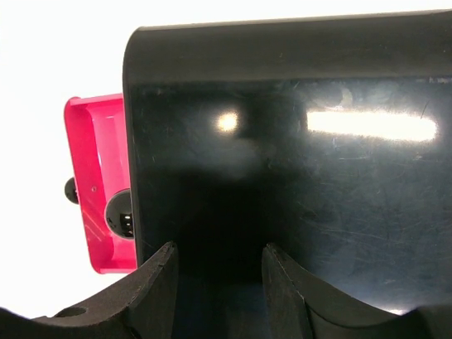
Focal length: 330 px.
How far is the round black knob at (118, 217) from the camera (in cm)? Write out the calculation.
True size ~ 2.4 cm
Opposite edges: (117, 193), (120, 236)
Apparent size = sqrt((120 - 117)**2 + (236 - 193)**2) = 43 px
Distance from the camera = focal length * true size / apparent size = 330 * 2.4 / 43 = 18.4 cm
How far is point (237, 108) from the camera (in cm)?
13.7
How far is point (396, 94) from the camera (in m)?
0.13
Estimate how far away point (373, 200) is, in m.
0.14
